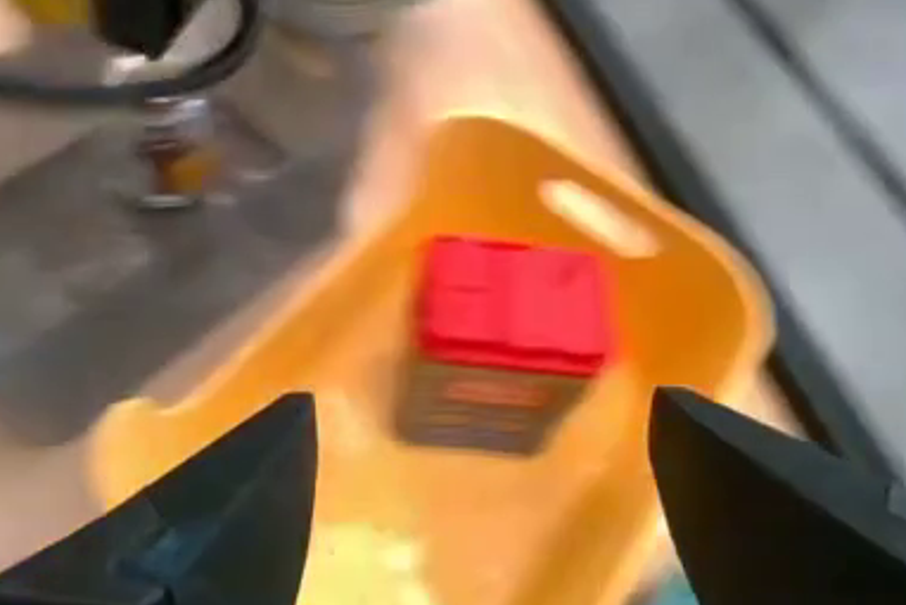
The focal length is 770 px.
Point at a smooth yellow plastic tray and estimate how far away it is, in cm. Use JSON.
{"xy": [482, 549], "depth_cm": 28.8}
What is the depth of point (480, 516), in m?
0.295
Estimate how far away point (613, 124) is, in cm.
41.8
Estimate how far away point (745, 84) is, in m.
1.849
